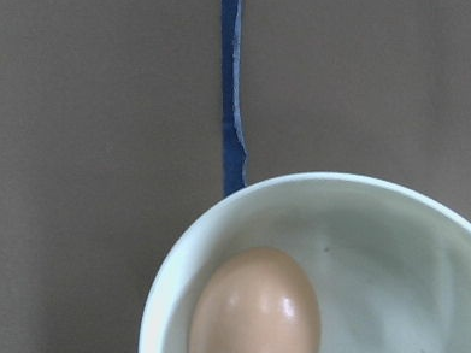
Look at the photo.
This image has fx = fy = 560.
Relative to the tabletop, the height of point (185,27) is 0.000 metres.
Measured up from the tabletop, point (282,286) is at 0.031 metres.
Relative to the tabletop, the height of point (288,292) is 0.031 metres.
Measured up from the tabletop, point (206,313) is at 0.036 metres.
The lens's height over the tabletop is 0.202 metres.
